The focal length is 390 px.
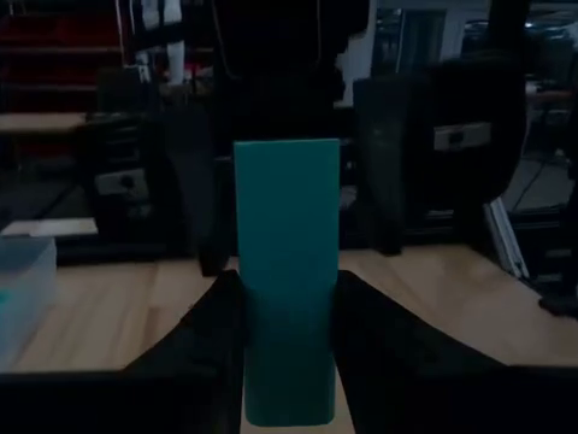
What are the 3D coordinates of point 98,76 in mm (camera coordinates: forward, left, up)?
(2625, 1340, 987)

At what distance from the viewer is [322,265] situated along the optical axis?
0.304ft

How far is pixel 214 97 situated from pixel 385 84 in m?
0.072

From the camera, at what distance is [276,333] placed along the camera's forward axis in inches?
3.72

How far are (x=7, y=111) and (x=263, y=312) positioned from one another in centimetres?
390.5

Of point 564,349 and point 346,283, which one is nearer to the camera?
point 346,283

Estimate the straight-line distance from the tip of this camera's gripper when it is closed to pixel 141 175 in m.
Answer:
0.093

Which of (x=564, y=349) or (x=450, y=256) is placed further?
(x=450, y=256)

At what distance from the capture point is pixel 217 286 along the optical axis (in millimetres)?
91

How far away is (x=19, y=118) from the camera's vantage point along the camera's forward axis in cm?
254.4

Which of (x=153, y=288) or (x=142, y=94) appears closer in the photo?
(x=153, y=288)

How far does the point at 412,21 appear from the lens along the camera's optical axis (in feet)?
14.870

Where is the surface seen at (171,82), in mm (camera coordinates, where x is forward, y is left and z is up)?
(2322, 716, 818)

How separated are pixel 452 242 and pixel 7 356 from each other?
60.9cm

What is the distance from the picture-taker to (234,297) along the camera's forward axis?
86 millimetres

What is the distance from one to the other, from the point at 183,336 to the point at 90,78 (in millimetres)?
3691

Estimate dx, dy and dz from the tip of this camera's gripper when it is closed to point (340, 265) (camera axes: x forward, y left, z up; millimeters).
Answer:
(446, -71, -48)

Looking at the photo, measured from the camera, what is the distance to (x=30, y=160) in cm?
311.5

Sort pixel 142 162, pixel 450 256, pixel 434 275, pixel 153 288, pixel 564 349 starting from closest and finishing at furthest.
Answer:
pixel 142 162
pixel 564 349
pixel 153 288
pixel 434 275
pixel 450 256

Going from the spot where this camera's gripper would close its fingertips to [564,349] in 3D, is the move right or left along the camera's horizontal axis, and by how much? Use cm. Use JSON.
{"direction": "right", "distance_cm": 27.4}

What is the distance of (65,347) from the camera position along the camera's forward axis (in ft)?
1.214

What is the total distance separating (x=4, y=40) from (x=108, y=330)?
3.743 meters

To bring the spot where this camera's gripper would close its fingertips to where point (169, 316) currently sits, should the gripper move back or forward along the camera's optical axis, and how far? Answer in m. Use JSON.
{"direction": "forward", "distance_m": 0.318}

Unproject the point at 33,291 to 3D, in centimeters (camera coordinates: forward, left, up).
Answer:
(39.3, 27.5, -8.0)

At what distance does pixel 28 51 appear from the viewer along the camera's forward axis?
3041 millimetres

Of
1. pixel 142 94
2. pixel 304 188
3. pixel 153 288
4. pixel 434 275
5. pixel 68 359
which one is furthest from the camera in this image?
pixel 142 94

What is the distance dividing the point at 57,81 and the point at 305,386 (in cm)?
379.8
